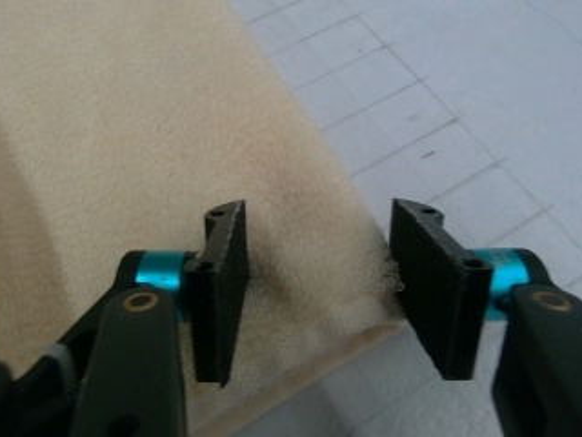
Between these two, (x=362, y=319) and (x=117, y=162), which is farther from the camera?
(x=117, y=162)

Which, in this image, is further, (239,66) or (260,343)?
(239,66)

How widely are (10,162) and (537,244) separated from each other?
17.7cm

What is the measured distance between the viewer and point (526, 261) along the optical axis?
76mm

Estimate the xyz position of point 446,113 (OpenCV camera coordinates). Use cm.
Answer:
(6.0, -4.1, 15.5)

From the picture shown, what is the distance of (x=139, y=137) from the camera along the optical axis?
0.131 metres

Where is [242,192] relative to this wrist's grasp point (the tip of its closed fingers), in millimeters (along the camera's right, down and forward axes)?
(-19, -14, 3)

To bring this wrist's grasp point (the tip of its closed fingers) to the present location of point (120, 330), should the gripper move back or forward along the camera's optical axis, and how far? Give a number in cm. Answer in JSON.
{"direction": "back", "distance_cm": 5.3}

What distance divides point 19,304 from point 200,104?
83 millimetres

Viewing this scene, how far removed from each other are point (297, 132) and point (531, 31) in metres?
0.122

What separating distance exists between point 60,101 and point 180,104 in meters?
0.047

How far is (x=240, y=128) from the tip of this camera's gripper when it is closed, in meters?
0.045

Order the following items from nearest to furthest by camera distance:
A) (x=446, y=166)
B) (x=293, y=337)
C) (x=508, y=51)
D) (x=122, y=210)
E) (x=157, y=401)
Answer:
1. (x=157, y=401)
2. (x=293, y=337)
3. (x=122, y=210)
4. (x=446, y=166)
5. (x=508, y=51)

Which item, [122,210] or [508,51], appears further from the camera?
[508,51]

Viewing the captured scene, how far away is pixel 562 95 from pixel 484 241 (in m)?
0.072

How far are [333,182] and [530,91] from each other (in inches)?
3.99

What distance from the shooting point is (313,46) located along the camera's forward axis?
17.4cm

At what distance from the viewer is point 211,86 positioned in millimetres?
142

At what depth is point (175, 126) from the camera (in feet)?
0.437

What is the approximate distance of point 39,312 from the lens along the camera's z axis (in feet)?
0.329

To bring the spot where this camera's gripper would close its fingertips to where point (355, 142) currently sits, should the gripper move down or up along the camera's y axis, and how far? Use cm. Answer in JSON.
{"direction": "up", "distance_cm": 3.5}

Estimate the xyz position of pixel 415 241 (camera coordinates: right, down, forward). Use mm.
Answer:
(27, 5, 87)

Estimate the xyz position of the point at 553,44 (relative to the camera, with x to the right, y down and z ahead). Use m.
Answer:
(0.109, -0.072, 0.167)

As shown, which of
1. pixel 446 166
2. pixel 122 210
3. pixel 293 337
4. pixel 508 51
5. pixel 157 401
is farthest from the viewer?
pixel 508 51

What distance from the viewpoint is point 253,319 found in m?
0.096

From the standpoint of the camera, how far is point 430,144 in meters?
0.150

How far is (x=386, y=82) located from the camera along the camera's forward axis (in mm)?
163
